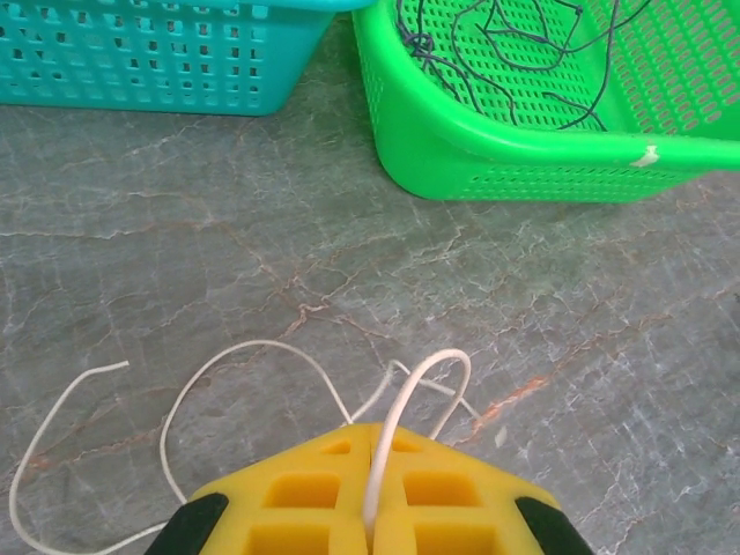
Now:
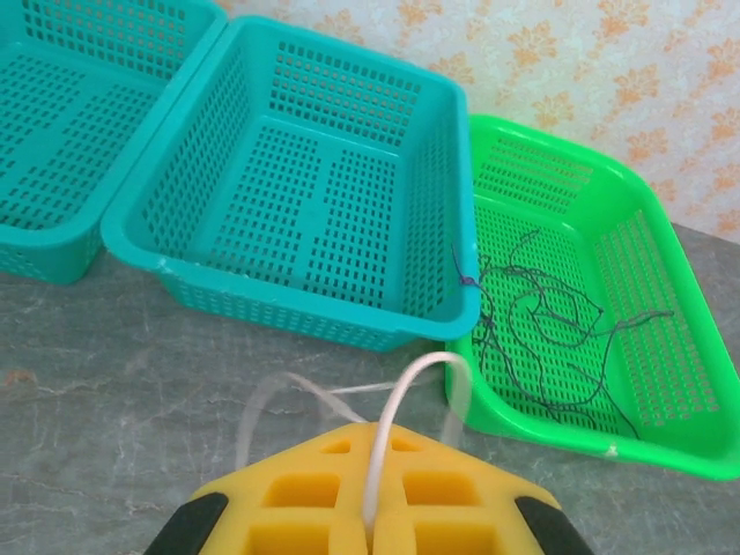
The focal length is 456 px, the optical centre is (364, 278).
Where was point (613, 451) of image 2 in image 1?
[652, 154]
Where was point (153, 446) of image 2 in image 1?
out of view
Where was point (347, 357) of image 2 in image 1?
[215, 135]
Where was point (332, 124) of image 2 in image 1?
out of view
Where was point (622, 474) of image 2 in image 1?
[630, 219]
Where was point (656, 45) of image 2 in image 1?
out of view
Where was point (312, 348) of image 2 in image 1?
[153, 131]
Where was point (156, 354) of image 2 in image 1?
out of view
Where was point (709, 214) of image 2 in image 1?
out of view
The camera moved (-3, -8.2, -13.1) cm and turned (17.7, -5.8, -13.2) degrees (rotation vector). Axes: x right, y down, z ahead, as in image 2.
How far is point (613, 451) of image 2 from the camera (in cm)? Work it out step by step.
In image 1: (652, 154)
Lens distortion: small
With the camera's turn undone = (652, 154) rotated by (-17.7, 5.8, 13.2) degrees = (722, 371)
Shift in x = 722 - 613 = 109 px
Pixels from centre = 722 - 364 = 358 px
Depth = (focal length * move right - pixels from centre * move ahead) / shift = (456 * (-3) - 358 * (-13.1)) / 109 = (-1368 - (-4689.8)) / 109 = 3321.8 / 109 = 30.5 cm
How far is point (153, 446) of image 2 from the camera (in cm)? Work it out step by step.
In image 1: out of view, so can't triangulate
Depth: about 31.6 cm
